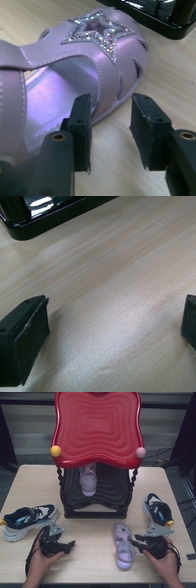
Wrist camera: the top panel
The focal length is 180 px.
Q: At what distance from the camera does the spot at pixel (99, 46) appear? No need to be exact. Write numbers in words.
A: Four inches
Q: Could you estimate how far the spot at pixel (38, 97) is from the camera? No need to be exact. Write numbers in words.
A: Five inches
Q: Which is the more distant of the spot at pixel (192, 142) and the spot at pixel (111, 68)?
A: The spot at pixel (111, 68)
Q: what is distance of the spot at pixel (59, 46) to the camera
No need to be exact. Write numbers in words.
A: Four inches
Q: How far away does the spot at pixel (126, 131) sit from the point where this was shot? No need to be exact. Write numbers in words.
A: Five inches
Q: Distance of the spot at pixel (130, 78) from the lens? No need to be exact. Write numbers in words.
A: Five inches
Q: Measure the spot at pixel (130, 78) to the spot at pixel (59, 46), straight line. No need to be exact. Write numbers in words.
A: Two inches
